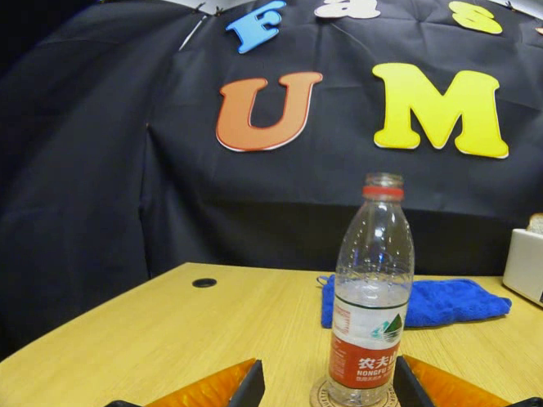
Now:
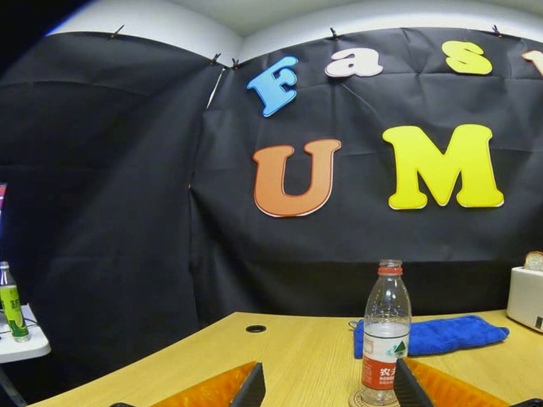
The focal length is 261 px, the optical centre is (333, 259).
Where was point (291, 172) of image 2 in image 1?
[261, 104]
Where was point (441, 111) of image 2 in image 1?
[442, 55]
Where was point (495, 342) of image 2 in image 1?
[497, 316]
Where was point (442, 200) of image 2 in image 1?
[437, 142]
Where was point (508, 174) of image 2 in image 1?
[514, 128]
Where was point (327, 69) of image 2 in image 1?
[317, 11]
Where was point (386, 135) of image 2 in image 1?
[376, 69]
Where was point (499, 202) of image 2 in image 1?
[503, 154]
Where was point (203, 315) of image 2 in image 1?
[152, 269]
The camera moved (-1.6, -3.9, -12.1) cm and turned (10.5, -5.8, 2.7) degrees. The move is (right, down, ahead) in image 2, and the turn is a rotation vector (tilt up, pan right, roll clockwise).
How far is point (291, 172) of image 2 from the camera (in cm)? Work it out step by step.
Match in image 1: (261, 104)
Lens distortion: too large to triangulate
Depth ≈ 78.0 cm
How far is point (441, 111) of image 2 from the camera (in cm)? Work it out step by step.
Match in image 1: (442, 55)
Lens distortion: too large to triangulate
Depth ≈ 66.3 cm
